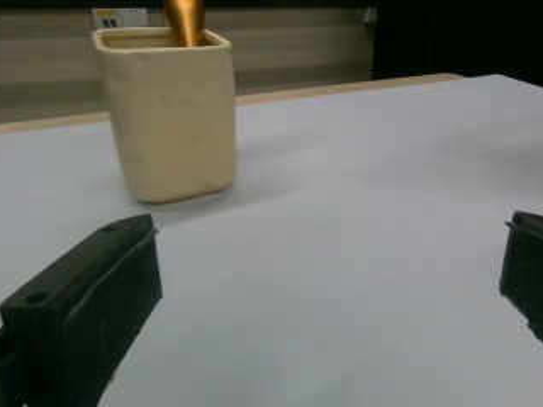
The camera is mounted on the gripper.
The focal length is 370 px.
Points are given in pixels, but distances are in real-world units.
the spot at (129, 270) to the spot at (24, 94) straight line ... 1.513 metres.
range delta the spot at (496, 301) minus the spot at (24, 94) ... -1.093 metres.
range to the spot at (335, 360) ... 0.173 metres.
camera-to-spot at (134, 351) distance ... 0.177 metres.
